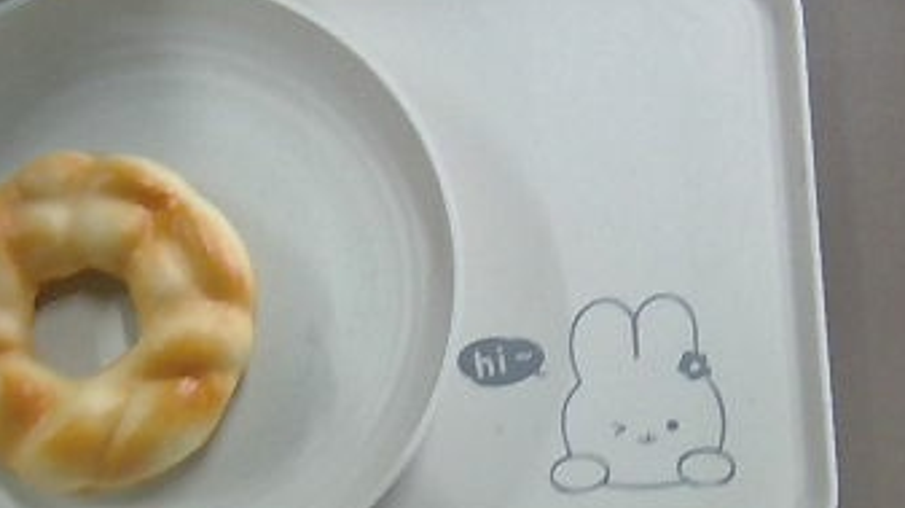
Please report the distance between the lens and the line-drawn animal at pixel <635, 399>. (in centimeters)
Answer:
Approximately 41.0 cm.
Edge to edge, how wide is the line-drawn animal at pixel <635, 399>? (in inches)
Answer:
Approximately 2.0 in.
